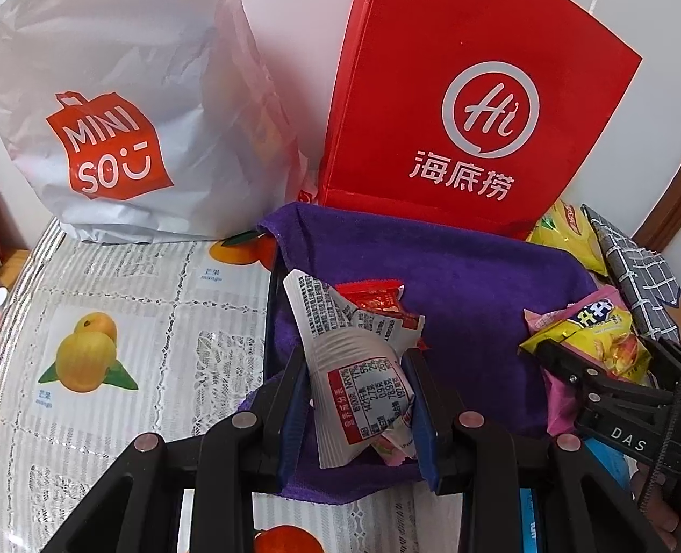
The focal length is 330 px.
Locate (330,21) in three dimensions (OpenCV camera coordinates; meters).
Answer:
(-0.012, -0.243, 0.247)

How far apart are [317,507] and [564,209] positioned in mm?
443

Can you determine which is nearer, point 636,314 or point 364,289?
point 364,289

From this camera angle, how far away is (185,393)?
0.617 feet

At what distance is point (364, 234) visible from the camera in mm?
285

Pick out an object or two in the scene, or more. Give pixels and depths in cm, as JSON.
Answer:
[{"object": "fruit-print table", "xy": [108, 287], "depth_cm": 22.1}, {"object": "light sachet", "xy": [356, 363], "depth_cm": 9.4}]

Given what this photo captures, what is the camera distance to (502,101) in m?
0.203

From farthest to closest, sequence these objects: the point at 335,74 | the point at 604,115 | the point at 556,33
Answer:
the point at 335,74 > the point at 604,115 > the point at 556,33

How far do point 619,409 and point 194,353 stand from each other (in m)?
0.256

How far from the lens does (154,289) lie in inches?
9.07

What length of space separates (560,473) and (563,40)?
26.5 centimetres

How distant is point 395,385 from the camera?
0.297 feet

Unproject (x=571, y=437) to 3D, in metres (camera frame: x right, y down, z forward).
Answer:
(0.058, 0.041, 0.061)

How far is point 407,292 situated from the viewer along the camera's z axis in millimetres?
277

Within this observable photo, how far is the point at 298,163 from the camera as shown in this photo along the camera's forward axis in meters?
0.308

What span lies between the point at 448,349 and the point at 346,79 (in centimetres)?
21.9

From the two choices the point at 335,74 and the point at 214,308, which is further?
the point at 335,74

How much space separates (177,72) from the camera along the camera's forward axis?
0.140 m
